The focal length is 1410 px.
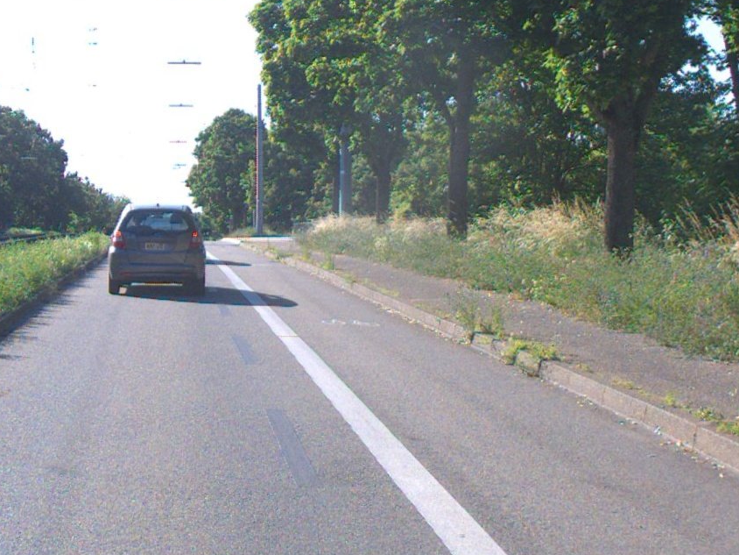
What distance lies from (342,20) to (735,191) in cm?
1077

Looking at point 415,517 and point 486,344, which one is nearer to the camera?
point 415,517

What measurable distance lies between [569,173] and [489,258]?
30487mm

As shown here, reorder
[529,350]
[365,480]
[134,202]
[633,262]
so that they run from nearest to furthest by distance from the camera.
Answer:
[365,480]
[529,350]
[633,262]
[134,202]

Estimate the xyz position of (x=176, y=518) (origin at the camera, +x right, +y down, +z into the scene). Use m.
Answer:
(-0.95, 1.12, 6.91)

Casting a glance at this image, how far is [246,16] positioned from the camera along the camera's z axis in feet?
147

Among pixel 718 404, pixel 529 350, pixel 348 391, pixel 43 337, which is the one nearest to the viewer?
pixel 718 404

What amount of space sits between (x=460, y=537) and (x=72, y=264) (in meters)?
23.8

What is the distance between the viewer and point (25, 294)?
19368mm

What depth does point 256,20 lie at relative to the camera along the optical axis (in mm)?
44369

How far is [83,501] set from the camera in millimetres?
7134

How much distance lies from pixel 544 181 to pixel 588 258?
2334cm

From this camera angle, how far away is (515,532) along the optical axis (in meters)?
6.93

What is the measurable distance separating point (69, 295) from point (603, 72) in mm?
9368

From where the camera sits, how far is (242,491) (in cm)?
750

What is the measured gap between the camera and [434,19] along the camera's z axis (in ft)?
72.6

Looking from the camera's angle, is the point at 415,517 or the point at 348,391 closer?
the point at 415,517

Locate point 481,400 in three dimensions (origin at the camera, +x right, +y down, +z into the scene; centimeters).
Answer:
(87, 92, 1148)

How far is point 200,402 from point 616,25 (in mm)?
9157

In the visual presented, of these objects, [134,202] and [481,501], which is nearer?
[481,501]

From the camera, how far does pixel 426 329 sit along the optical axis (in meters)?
18.3

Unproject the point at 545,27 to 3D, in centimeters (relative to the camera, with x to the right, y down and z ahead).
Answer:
(258, -351, 2109)

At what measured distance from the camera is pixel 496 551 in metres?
6.56
